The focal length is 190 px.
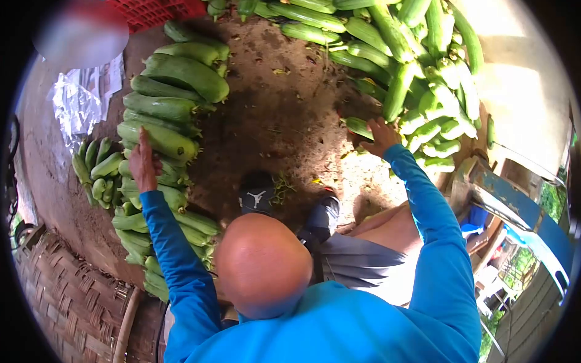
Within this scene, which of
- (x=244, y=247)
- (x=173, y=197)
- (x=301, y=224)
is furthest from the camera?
(x=301, y=224)

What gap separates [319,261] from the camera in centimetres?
39.7

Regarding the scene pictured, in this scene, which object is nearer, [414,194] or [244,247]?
[244,247]

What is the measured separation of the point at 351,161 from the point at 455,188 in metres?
0.571

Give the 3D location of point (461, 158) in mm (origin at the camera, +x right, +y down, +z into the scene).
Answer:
(821, -123, 624)

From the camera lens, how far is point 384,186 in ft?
2.295

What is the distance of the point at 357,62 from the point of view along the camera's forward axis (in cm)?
44.8

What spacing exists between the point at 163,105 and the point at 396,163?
0.544 metres

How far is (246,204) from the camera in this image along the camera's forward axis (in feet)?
1.884

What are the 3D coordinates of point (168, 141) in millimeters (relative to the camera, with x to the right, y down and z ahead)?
(-266, -90, 341)

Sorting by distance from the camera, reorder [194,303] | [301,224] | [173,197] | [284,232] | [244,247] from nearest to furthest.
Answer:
[244,247] < [284,232] < [194,303] < [173,197] < [301,224]

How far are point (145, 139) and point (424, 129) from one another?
0.790 m

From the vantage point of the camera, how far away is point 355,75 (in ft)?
1.665

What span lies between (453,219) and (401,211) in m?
0.176

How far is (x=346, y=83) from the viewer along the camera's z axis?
0.520 m

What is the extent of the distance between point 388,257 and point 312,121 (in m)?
0.440

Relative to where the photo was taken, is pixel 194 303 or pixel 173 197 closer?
pixel 194 303

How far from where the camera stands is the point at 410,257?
367 millimetres

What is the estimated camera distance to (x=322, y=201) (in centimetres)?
64.6

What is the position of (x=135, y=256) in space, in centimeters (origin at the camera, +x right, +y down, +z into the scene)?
(-66.0, 30.6, 54.3)

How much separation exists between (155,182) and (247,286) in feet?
1.043

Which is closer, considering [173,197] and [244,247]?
[244,247]

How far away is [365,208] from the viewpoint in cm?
73.4
